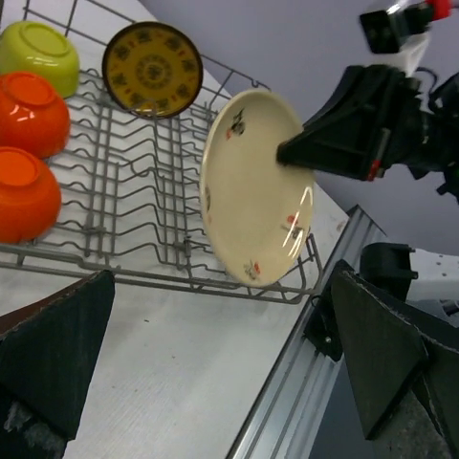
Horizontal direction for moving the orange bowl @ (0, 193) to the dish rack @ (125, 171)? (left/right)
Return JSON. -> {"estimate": "right"}
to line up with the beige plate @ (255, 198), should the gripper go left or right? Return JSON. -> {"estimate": "right"}
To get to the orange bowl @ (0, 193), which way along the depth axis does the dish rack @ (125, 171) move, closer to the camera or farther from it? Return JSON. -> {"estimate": "closer"}
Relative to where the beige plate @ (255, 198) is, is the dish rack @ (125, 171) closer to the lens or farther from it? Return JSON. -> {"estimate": "farther"}
